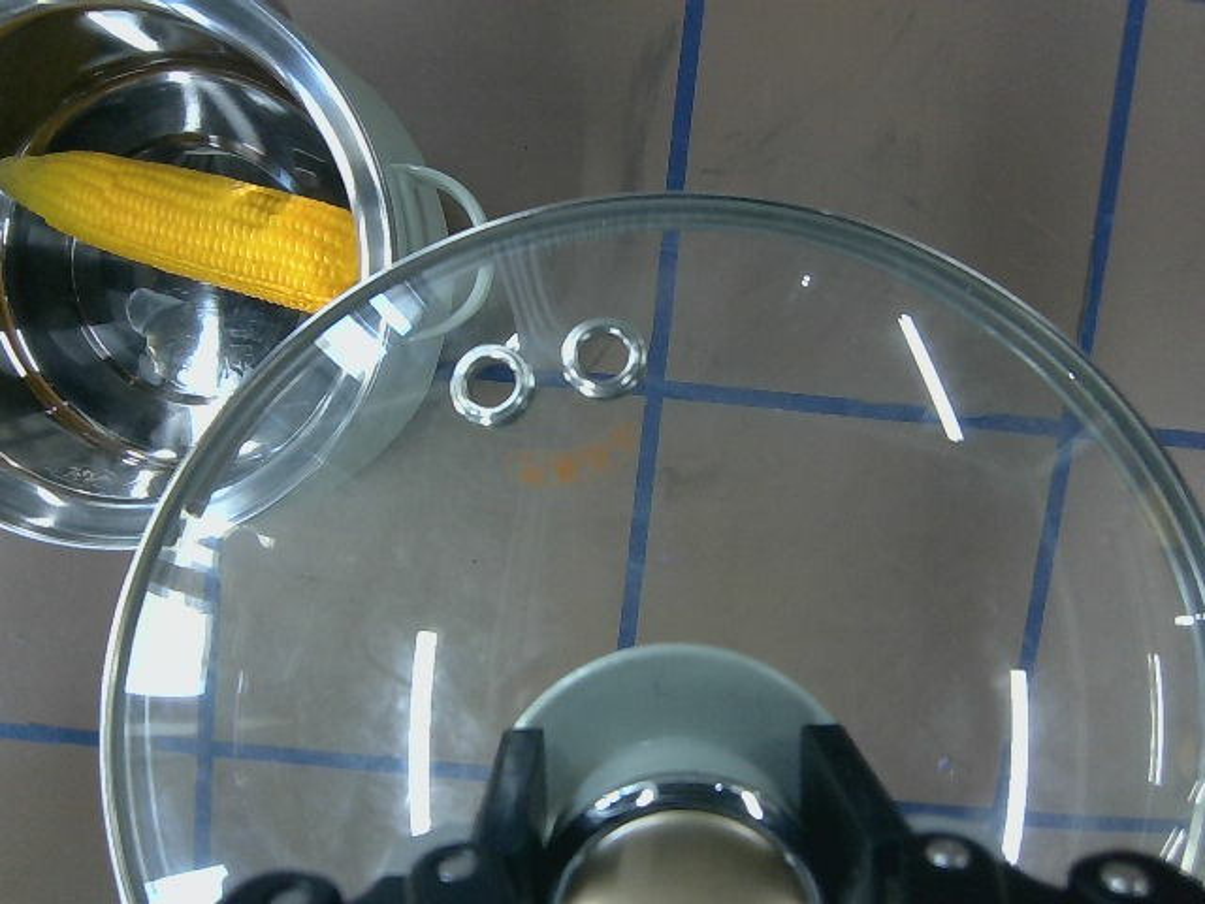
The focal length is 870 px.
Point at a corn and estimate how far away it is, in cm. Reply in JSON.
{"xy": [273, 245], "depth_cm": 37.8}
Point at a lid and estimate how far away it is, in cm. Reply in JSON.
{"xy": [750, 428], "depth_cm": 46.3}
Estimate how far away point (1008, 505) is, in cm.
43.4
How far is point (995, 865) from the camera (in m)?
0.108
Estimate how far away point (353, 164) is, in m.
0.339
